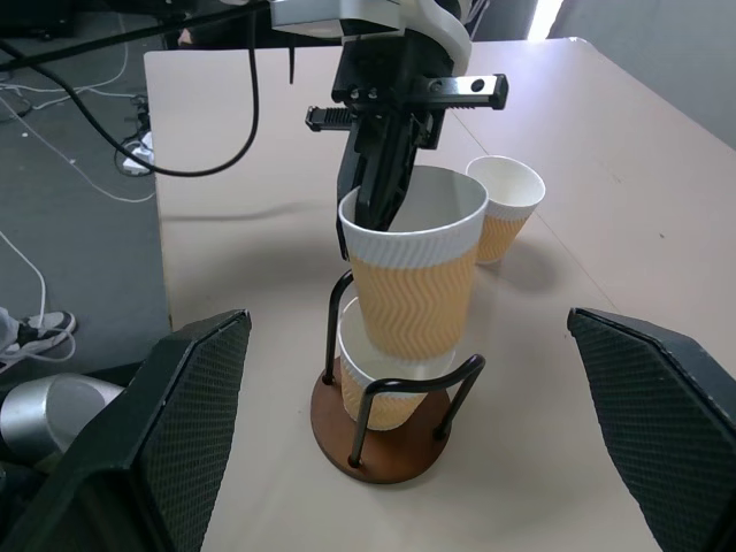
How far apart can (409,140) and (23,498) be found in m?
0.398

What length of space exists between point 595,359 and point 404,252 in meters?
0.109

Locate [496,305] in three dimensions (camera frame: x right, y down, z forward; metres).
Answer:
(0.120, 0.025, 0.411)

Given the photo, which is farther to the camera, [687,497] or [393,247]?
[393,247]

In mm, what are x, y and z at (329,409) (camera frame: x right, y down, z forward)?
(-24, 95, 327)

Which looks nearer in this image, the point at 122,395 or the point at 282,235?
the point at 122,395

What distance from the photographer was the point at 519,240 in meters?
0.470

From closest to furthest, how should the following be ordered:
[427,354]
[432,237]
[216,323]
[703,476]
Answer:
[703,476] → [216,323] → [432,237] → [427,354]

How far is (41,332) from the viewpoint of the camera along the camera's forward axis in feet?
3.891

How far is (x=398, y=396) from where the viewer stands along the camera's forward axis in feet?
0.842

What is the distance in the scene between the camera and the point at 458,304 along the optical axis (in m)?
0.227

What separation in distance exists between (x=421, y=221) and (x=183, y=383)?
0.200 m

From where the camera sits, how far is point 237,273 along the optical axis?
0.404 m

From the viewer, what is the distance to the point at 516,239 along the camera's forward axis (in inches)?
18.56

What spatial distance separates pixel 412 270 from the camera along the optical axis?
20.1 cm

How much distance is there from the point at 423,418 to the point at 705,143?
0.632 m

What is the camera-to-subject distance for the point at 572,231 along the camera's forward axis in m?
0.489

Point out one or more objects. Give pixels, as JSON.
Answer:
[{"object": "black wire cup holder", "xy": [391, 431]}]
